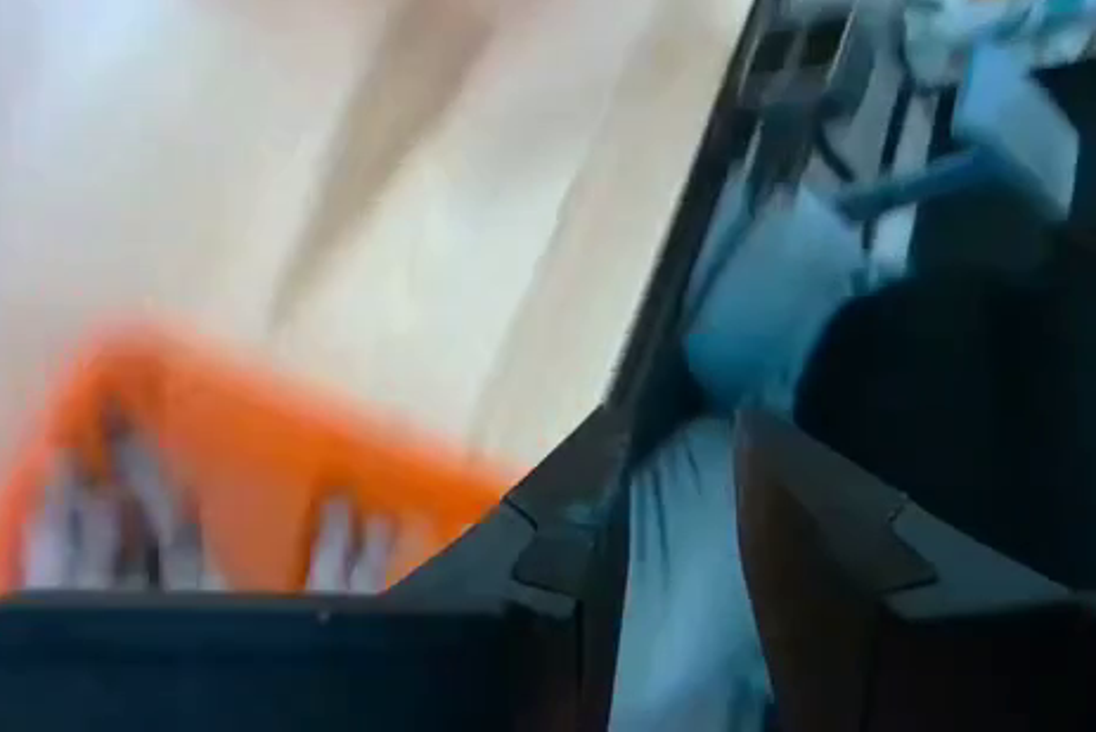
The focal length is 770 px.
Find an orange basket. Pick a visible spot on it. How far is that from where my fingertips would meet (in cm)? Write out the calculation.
Where the fingertips would meet: at (689, 446), depth ≈ 11.0 cm
Orange basket: at (268, 448), depth ≈ 19.7 cm
Forward = object depth − fingertip depth = 19.7 − 11.0 = 8.7 cm
Right of the fingertips ≈ -10.0 cm
Down from the fingertips ≈ 1.6 cm
Distance = √(forward² + right² + down²) = √(8.7² + (-10.0)² + 1.6²) = 13.4 cm
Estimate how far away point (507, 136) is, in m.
0.251
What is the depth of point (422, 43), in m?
0.228
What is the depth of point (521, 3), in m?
0.254
